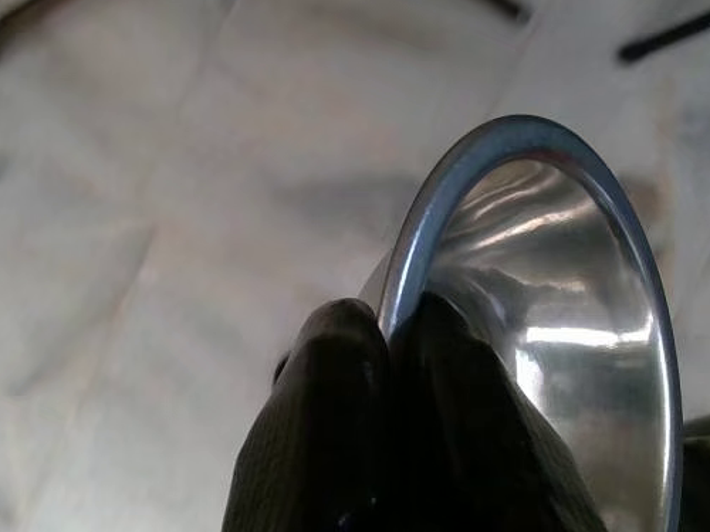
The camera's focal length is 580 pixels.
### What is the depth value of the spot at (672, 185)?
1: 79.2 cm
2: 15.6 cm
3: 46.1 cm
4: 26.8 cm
1

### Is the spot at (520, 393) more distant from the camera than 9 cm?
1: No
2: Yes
1

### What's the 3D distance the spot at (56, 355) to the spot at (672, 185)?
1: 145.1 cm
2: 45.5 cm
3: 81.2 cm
3

